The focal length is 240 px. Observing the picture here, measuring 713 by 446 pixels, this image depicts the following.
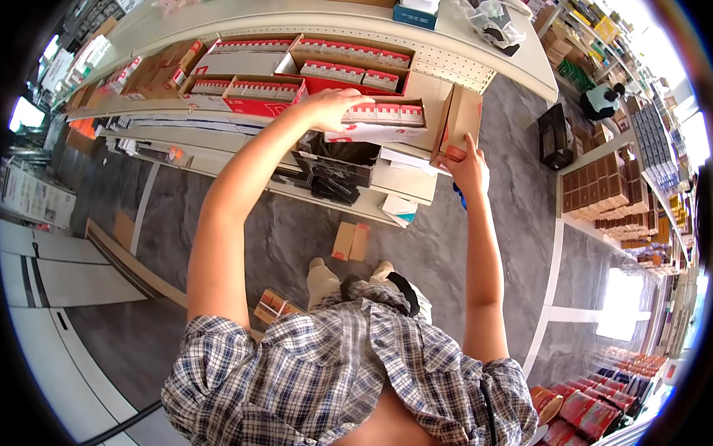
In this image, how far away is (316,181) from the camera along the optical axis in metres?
1.287

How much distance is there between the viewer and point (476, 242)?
0.388 m

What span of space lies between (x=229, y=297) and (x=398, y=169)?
830 mm

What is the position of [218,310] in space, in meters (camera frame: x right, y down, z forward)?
(-0.150, 0.096, 0.213)

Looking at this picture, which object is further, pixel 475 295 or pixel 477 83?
pixel 477 83

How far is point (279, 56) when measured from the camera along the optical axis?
50.2 cm

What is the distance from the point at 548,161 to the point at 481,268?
205.9 centimetres

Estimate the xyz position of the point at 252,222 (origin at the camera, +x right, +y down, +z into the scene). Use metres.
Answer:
(-0.676, 0.001, 1.422)

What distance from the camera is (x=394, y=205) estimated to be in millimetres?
1345

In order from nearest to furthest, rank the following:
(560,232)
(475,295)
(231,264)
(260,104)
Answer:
(231,264) → (475,295) → (260,104) → (560,232)

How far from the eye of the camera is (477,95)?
0.477 m

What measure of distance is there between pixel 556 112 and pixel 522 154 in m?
0.591

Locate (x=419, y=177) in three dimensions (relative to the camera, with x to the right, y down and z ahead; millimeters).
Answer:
(258, -187, 927)

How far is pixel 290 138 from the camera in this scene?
1.151 feet

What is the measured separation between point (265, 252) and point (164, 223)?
111.9 cm

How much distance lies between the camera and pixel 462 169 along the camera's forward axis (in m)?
0.426

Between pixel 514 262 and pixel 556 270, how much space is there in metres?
0.608

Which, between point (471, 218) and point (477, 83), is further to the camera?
point (477, 83)

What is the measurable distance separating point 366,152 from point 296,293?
3.221ft

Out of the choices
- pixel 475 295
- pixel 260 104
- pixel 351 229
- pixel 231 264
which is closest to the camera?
pixel 231 264

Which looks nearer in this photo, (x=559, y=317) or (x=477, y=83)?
(x=477, y=83)

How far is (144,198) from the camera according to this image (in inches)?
59.29

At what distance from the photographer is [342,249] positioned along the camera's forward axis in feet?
4.526
